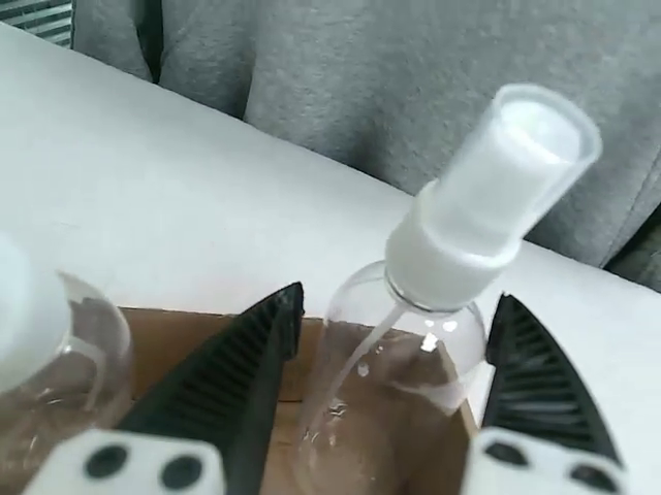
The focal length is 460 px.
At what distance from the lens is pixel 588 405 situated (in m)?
0.089

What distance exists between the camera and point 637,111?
0.777ft

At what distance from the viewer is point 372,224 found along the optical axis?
1.018 ft

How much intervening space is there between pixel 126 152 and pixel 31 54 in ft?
0.507

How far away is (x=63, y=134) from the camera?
301 mm

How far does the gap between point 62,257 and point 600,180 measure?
292 millimetres

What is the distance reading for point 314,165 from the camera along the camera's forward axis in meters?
0.346

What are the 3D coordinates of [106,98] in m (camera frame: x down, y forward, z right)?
(-0.111, 0.346, -0.171)

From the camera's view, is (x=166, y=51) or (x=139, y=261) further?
(x=166, y=51)

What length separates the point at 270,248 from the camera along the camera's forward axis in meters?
0.270

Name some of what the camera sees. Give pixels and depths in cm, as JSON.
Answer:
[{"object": "bottle", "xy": [413, 361], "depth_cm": 11.8}]

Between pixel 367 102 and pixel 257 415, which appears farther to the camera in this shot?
pixel 367 102

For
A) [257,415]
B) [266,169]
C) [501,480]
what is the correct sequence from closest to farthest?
[501,480] → [257,415] → [266,169]

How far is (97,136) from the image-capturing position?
309mm

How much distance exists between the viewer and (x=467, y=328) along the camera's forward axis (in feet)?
0.390

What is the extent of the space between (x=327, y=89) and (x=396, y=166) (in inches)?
2.74

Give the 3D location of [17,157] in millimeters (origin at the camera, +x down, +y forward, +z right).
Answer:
(-53, 274, -189)

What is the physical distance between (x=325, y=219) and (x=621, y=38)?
18.3 cm
